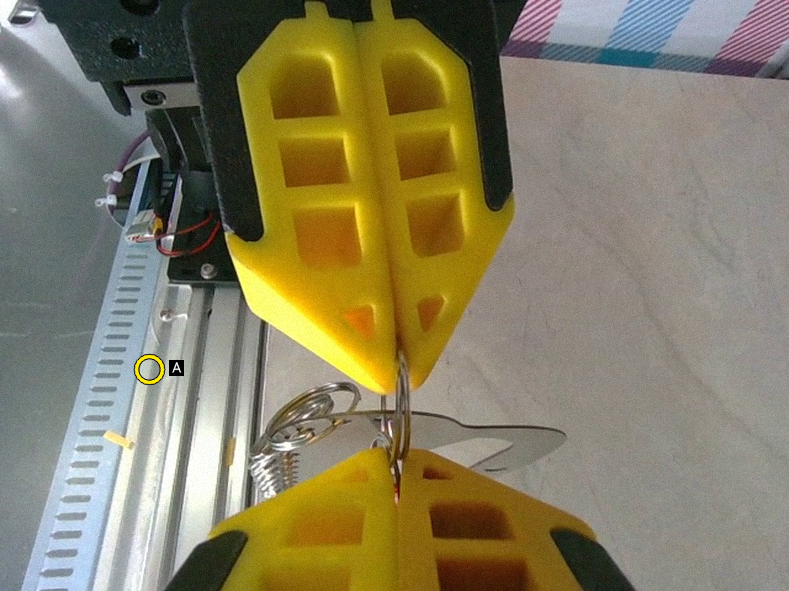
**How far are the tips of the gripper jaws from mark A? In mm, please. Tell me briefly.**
Something like 341mm.

